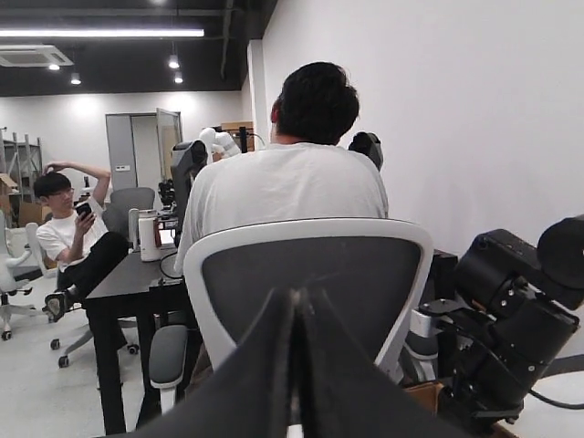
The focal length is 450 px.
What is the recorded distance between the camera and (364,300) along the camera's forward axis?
85.8 cm

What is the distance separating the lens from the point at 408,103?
5.797 ft

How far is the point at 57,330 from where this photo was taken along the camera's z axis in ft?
10.492

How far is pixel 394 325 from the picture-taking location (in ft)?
2.929

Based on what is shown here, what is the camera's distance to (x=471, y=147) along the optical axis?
1.380 m

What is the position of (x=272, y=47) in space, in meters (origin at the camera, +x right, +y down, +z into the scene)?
(-0.202, -1.506, 4.482)

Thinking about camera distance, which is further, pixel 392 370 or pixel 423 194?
pixel 423 194

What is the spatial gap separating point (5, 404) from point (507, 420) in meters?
2.412

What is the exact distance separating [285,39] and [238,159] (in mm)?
3144

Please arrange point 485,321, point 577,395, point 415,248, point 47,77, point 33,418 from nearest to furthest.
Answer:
point 485,321
point 577,395
point 415,248
point 33,418
point 47,77

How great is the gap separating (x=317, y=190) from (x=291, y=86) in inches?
10.87

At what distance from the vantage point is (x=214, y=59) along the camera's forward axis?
20.021 ft

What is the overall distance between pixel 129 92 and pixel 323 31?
12.668 ft

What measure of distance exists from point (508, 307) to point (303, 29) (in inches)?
124.98

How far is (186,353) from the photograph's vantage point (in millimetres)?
1064

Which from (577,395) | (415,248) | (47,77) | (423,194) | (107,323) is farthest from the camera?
(47,77)

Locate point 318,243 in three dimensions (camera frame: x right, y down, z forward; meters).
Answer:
(0.045, 0.078, 0.800)

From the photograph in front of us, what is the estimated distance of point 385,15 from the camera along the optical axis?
1.925 meters

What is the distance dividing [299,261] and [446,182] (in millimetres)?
893

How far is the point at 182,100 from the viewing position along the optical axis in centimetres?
600.9

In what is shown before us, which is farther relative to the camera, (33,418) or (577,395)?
(33,418)

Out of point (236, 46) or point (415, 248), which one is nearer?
point (415, 248)

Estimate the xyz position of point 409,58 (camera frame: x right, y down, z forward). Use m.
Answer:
(0.447, -0.540, 1.736)
